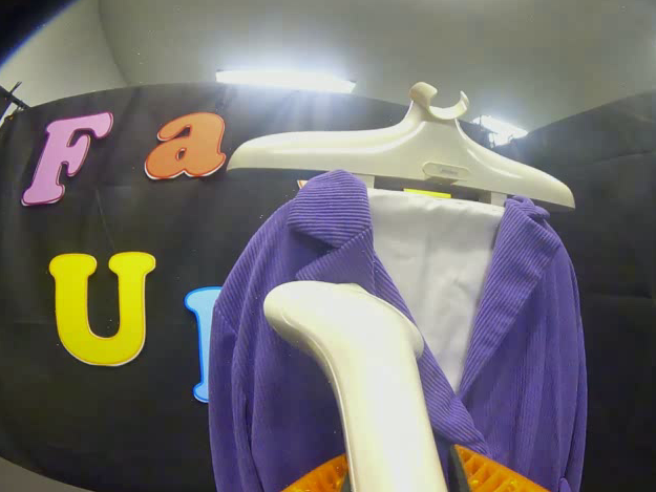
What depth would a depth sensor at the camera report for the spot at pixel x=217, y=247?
From the look of it, the spot at pixel x=217, y=247 is 85.9 cm from the camera.
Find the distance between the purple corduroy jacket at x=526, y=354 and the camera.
The estimated depth of the purple corduroy jacket at x=526, y=354 from the camera is 25.8 cm.
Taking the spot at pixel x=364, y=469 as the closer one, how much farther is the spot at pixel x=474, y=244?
Relative to the camera, the spot at pixel x=474, y=244 is deeper than the spot at pixel x=364, y=469 by 20.5 cm.
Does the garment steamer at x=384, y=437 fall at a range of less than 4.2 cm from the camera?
no
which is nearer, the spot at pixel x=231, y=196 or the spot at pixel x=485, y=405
Depth-wise, of the spot at pixel x=231, y=196 and the spot at pixel x=485, y=405, the nearer is the spot at pixel x=485, y=405.
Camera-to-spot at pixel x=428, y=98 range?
In this image, the depth of the spot at pixel x=428, y=98 is roughly 31.7 cm.
